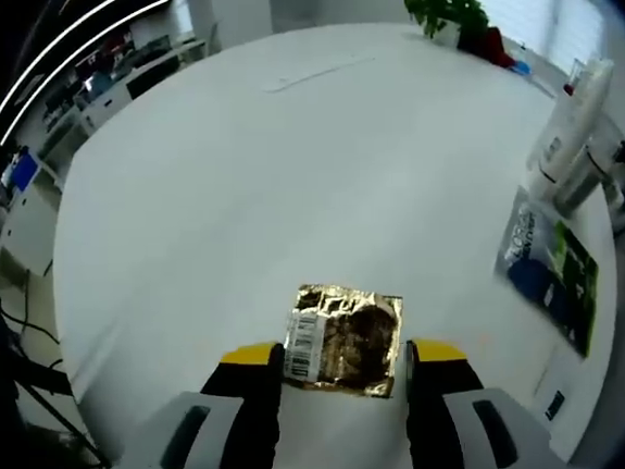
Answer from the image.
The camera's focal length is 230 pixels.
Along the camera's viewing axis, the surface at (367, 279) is 6 inches out.
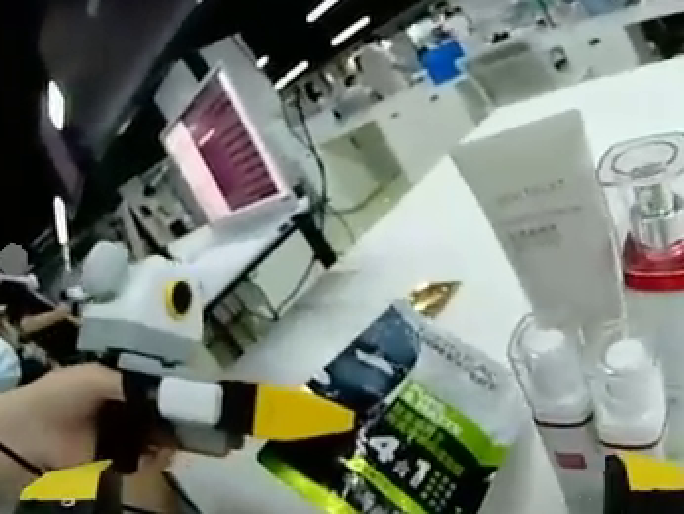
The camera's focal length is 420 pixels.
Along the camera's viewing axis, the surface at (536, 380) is 6 inches out.
